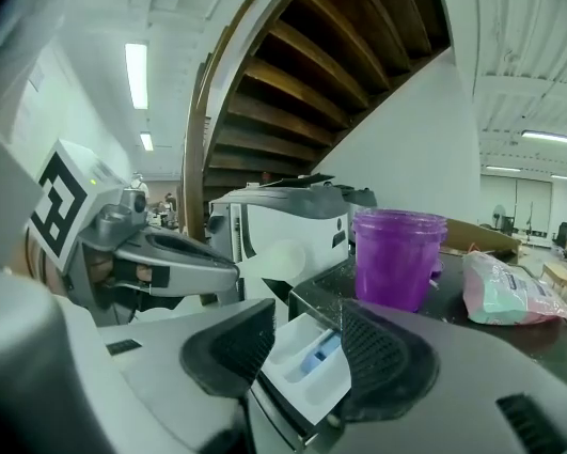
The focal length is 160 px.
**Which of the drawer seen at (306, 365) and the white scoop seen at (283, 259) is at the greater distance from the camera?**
the drawer

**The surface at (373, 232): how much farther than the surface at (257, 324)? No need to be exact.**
5 inches

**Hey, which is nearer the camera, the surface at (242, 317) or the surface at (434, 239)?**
the surface at (242, 317)

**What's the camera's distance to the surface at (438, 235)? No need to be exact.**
7 inches

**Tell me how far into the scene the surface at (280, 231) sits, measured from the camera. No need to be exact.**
22 inches

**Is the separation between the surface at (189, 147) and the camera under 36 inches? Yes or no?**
no

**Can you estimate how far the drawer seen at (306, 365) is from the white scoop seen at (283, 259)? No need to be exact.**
8 inches

